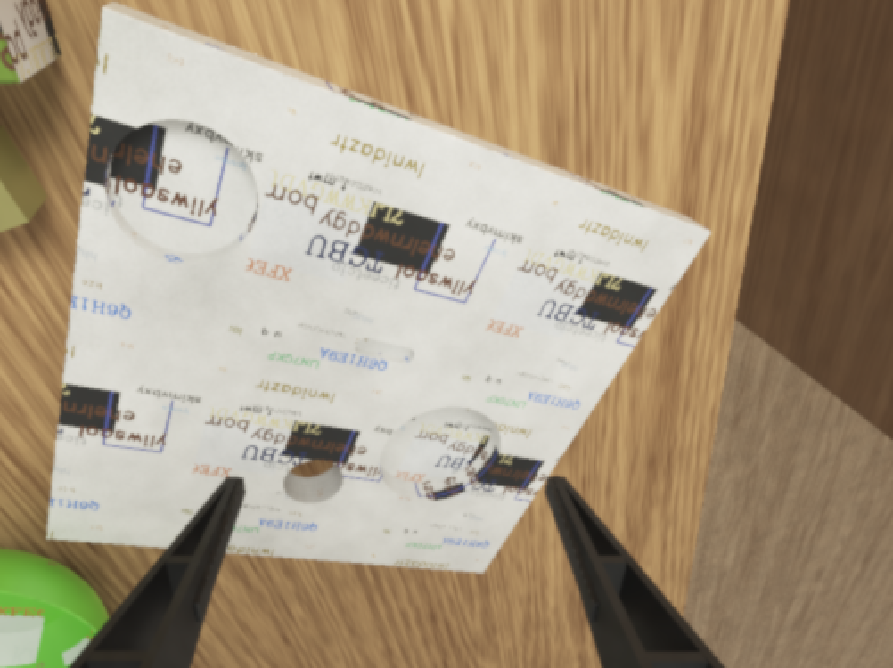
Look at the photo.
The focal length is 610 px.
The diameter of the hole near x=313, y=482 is 0.025 m.
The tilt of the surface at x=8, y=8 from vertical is 0°.
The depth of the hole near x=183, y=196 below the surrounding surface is 0.008 m.
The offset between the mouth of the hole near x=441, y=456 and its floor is 0.012 m.
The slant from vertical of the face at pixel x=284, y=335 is 90°.
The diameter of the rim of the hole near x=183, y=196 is 0.043 m.
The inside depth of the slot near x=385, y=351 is 0.004 m.
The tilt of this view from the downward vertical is 36°.
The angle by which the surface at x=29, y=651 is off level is 41°.
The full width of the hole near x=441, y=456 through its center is 0.054 m.
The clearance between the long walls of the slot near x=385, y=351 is 0.007 m.
